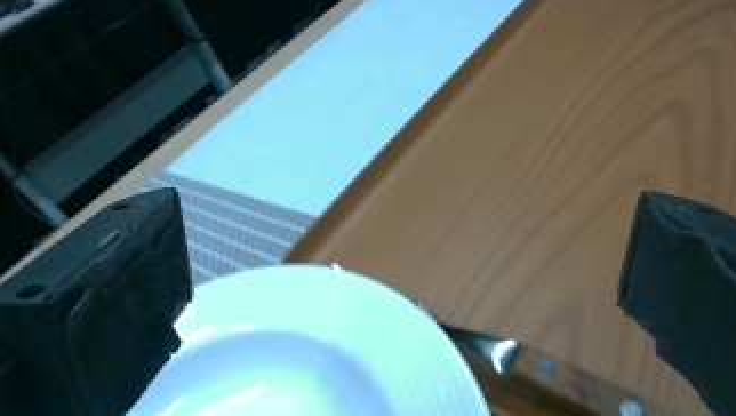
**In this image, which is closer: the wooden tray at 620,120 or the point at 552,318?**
The point at 552,318.

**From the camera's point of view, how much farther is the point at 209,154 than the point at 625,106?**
15.8 centimetres.

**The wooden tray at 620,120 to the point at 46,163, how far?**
174.5 centimetres.

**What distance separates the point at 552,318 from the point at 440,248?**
6.7 centimetres.

